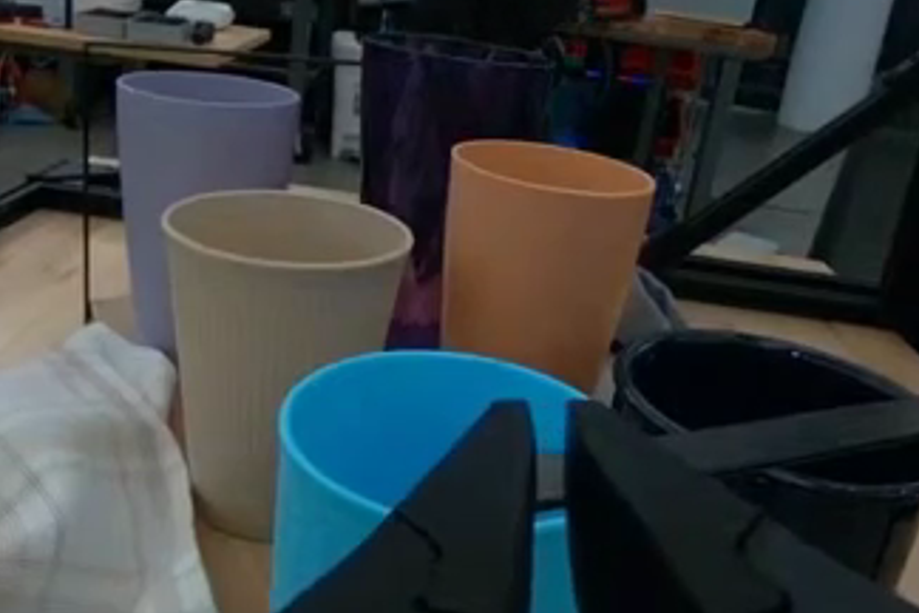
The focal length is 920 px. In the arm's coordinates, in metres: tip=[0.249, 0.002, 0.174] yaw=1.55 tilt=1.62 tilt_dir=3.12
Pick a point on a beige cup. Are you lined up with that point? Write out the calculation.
Beige cup: pixel (307, 310)
Spot straight below the gripper: below the picture
Error right in the picture: about -0.058 m
Error up in the picture: about 0.172 m
Picture right, in the arm's axes = (cos(yaw), sin(yaw)) = (cos(1.55), sin(1.55)) = (0.021, 1.000)
Picture up, in the arm's axes = (-sin(yaw), cos(yaw)) = (-1.000, 0.021)
Move = error right * picture right + error up * picture up = -0.058 * (0.021, 1.000) + 0.172 * (-1.000, 0.021) = (-0.173, -0.054) m
Target = tip + move = (0.249, 0.002) + (-0.173, -0.054) = (0.076, -0.052) m
Distance to move = sqrt((-0.173)^2 + (-0.054)^2) = 0.181 m
Lined up (within 0.02 m)? 0.181 >= 0.02, so no
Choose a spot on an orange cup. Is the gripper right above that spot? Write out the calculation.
Orange cup: pixel (546, 200)
Spot straight below the gripper: below the picture
Error right in the picture: about 0.014 m
Error up in the picture: about 0.209 m
Picture right, in the arm's axes = (cos(yaw), sin(yaw)) = (cos(1.55), sin(1.55)) = (0.021, 1.000)
Picture up, in the arm's axes = (-sin(yaw), cos(yaw)) = (-1.000, 0.021)
Move = error right * picture right + error up * picture up = 0.014 * (0.021, 1.000) + 0.209 * (-1.000, 0.021) = (-0.209, 0.018) m
Target = tip + move = (0.249, 0.002) + (-0.209, 0.018) = (0.040, 0.020) m
Distance to move = sqrt((-0.209)^2 + 0.018^2) = 0.210 m
Lined up (within 0.02 m)? 0.210 >= 0.02, so no
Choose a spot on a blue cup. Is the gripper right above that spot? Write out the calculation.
Blue cup: pixel (381, 410)
Spot straight below the gripper: below the picture
Error right in the picture: about -0.029 m
Error up in the picture: about 0.141 m
Picture right, in the arm's axes = (cos(yaw), sin(yaw)) = (cos(1.55), sin(1.55)) = (0.021, 1.000)
Picture up, in the arm's axes = (-sin(yaw), cos(yaw)) = (-1.000, 0.021)
Move = error right * picture right + error up * picture up = -0.029 * (0.021, 1.000) + 0.141 * (-1.000, 0.021) = (-0.142, -0.026) m
Target = tip + move = (0.249, 0.002) + (-0.142, -0.026) = (0.107, -0.024) m
Distance to move = sqrt((-0.142)^2 + (-0.026)^2) = 0.144 m
Lined up (within 0.02 m)? 0.144 >= 0.02, so no
